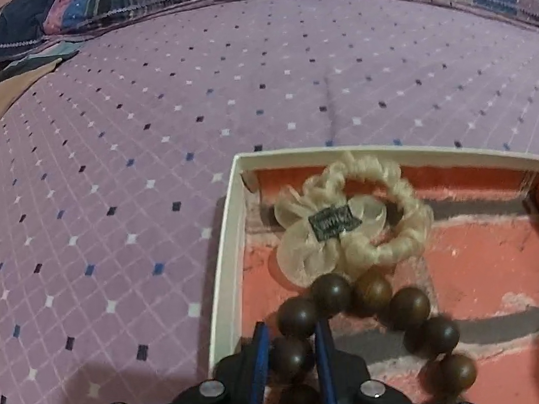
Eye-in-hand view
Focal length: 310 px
Question: 3 cm wide hole, the small brown bead at (296,314) pass or not
Yes or no?
Answer: Yes.

